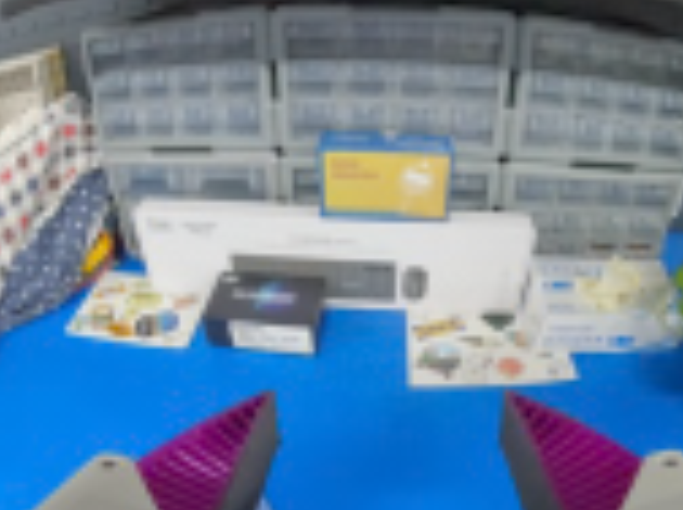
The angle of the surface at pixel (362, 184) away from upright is 1°.
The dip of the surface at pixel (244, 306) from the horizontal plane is 3°.
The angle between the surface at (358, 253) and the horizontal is 89°.
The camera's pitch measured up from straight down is 55°.
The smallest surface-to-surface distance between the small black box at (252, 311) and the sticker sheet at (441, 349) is 107 mm.
